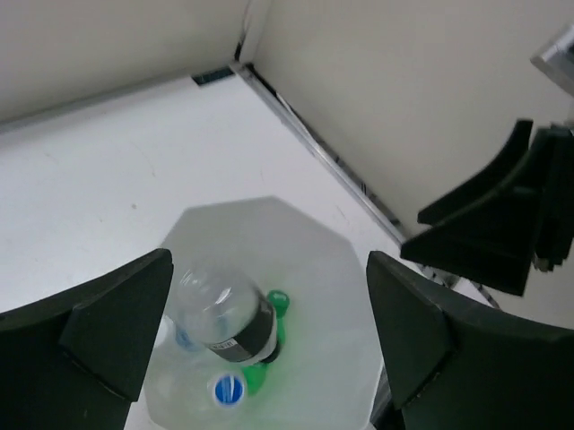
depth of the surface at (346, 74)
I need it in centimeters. approx. 75.9 cm
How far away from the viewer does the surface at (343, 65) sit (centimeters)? approx. 75.4 cm
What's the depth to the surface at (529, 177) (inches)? approx. 7.9 in
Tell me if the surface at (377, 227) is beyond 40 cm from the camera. yes
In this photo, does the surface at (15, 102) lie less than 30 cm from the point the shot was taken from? no
